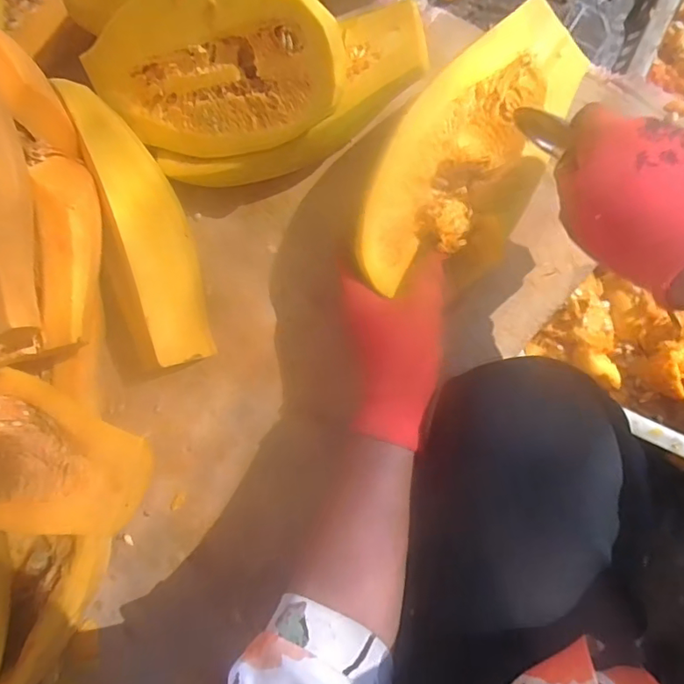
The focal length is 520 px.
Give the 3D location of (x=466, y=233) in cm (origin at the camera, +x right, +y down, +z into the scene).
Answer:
(8.6, -7.5, 36.0)

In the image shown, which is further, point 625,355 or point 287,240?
point 625,355

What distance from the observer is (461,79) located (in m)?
0.361

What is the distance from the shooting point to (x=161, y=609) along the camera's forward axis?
462mm

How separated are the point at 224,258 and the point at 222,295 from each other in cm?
3.3

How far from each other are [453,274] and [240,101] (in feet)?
0.632

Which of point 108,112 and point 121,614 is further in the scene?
point 121,614

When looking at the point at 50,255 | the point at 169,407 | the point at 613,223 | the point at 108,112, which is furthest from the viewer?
the point at 169,407

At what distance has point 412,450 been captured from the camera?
336mm

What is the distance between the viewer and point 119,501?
1.141 feet

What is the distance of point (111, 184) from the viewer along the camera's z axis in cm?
36.8

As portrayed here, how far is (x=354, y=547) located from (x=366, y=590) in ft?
0.082

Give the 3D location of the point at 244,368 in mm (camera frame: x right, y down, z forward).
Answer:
(-84, 23, 448)

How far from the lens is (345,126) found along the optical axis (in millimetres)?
378

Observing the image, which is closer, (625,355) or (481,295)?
(481,295)

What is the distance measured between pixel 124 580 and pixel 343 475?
0.276m

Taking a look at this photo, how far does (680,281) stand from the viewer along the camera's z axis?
0.259 metres

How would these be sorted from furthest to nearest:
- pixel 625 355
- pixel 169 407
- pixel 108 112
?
pixel 625 355, pixel 169 407, pixel 108 112

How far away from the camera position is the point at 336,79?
12.63 inches

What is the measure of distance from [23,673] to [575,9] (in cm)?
68.6

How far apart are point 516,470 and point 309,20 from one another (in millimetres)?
286

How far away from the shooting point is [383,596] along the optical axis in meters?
0.313

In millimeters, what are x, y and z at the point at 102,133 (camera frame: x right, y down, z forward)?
(-174, -151, 379)
